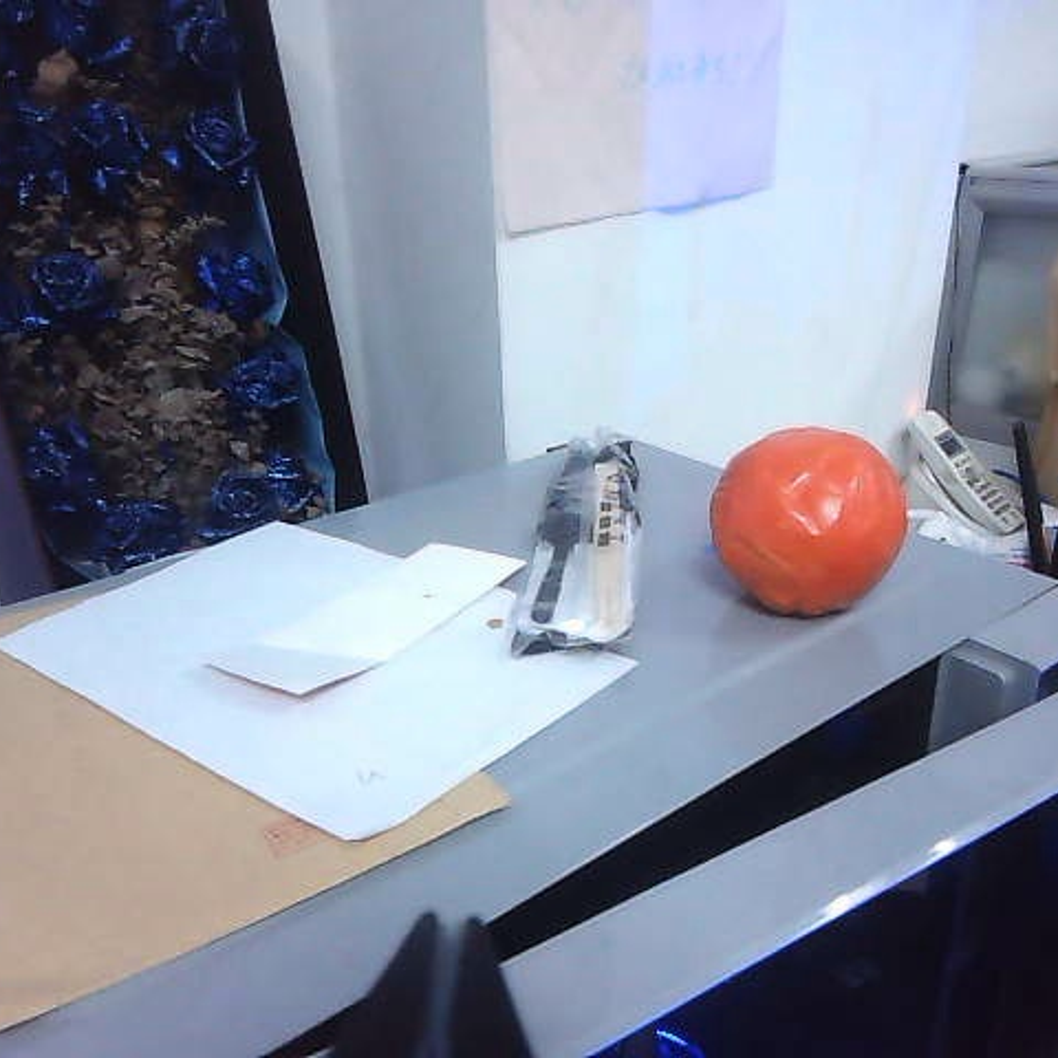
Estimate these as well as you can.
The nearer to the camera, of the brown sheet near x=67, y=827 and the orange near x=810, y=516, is the brown sheet.
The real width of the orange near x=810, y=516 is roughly 7.5 centimeters.
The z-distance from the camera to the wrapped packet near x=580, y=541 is 45.5 centimeters.
